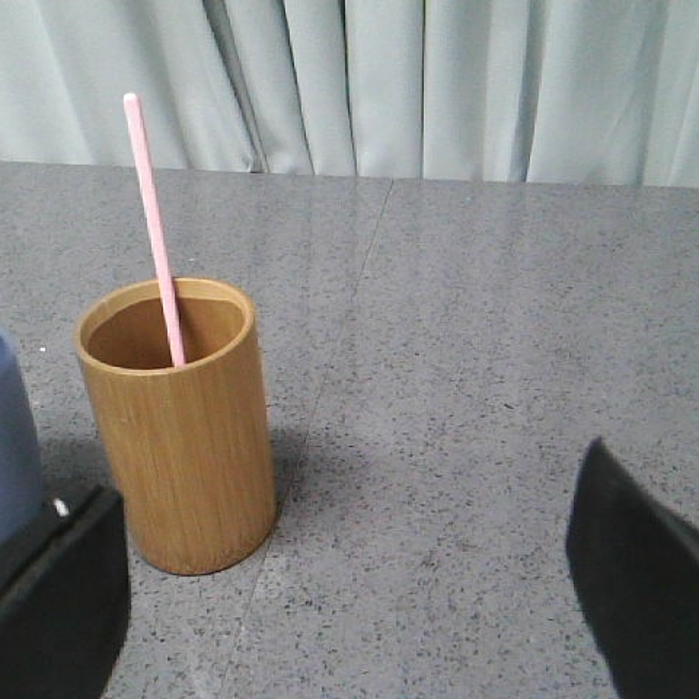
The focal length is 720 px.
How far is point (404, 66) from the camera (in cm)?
70.5
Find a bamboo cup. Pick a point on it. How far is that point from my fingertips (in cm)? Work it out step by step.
Where the fingertips would meet: pixel (347, 529), depth ≈ 11.7 cm
Bamboo cup: pixel (182, 428), depth ≈ 31.3 cm
Ahead = object depth − fingertip depth = 31.3 − 11.7 = 19.6 cm
Right of the fingertips ≈ -6.7 cm
Down from the fingertips ≈ 1.0 cm
Total distance = √(ahead² + right² + down²) = √(19.6² + (-6.7)² + 1.0²) = 20.7 cm
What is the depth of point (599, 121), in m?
0.706
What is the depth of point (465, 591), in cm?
35.4
